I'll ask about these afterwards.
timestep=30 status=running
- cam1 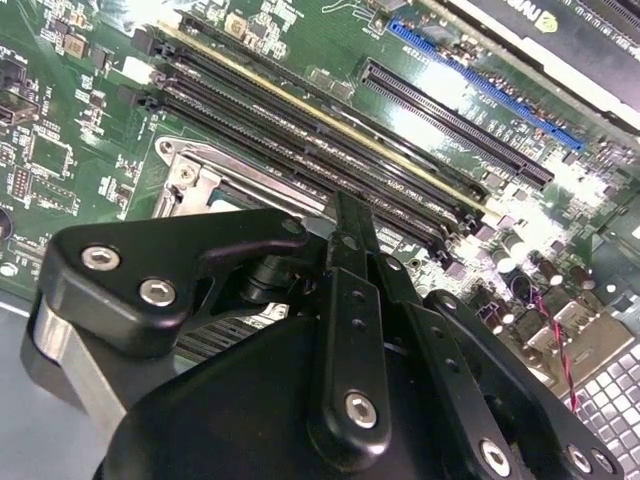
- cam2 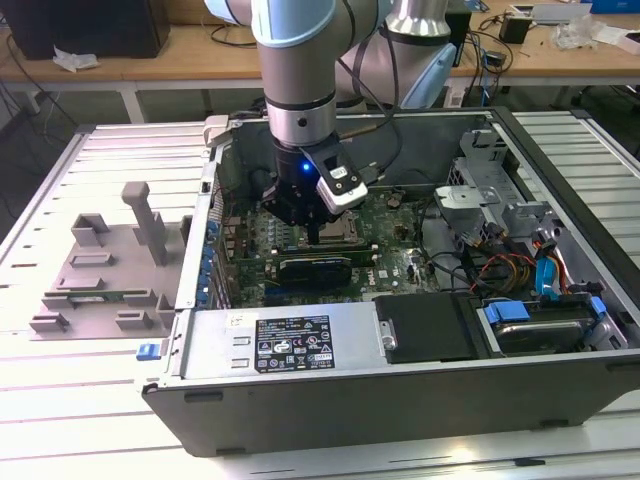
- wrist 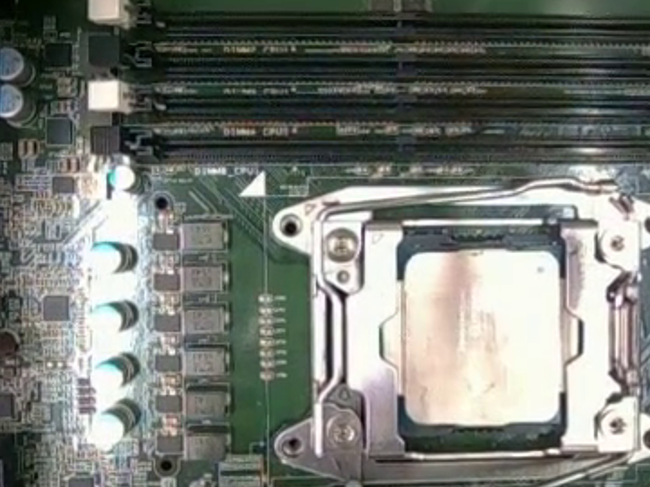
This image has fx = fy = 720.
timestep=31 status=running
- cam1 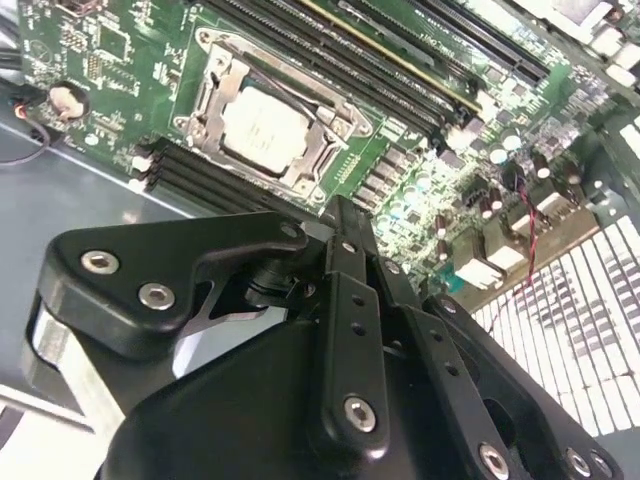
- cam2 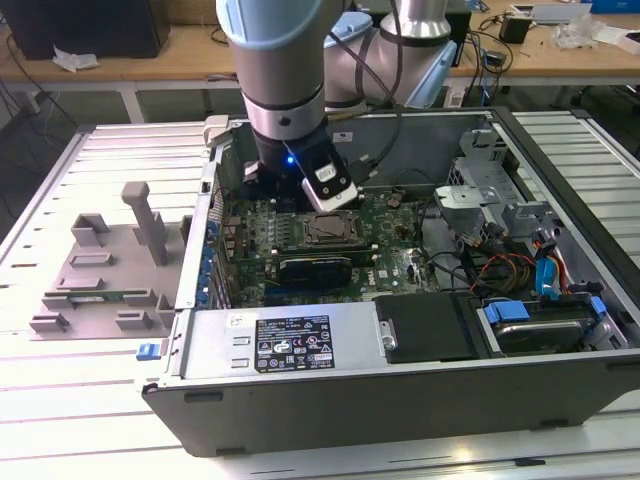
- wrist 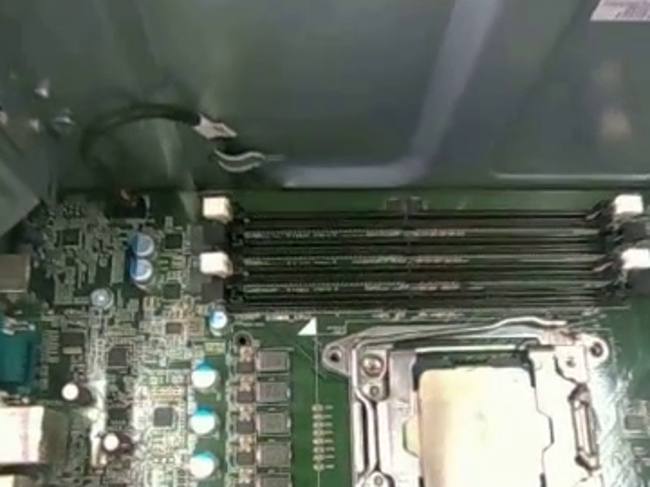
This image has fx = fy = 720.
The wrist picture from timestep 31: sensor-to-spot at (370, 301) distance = 0.258 m.
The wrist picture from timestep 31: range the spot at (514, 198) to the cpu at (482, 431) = 0.090 m.
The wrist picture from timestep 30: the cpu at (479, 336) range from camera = 0.177 m.
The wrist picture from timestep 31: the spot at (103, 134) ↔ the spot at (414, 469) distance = 0.148 m.
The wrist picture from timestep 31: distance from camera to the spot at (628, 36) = 0.188 m.
